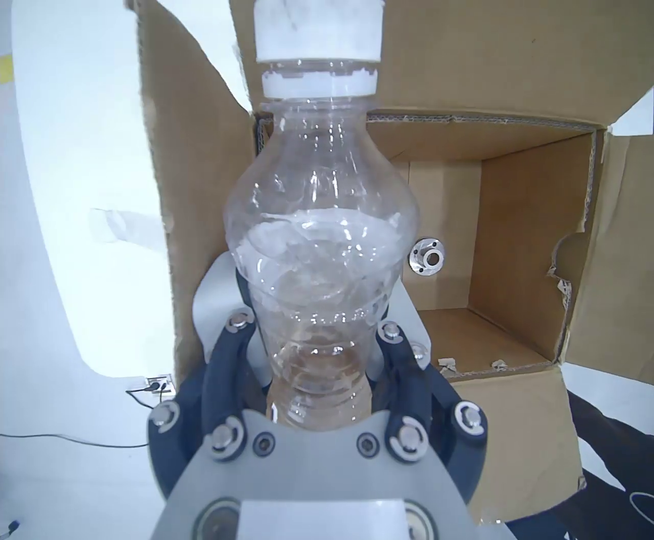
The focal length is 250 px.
How far into the scene is the spot at pixel <68, 383>, counting from the camera, in cm? 99.9
How far into the scene is the spot at pixel <527, 477>, counting from the camera, in cm? 18.2
How far into the scene is the spot at pixel <527, 456>, counting from the camera, in cm? 19.0
How far into the scene is the spot at pixel <519, 408>, counting from the camera, in cm? 21.1
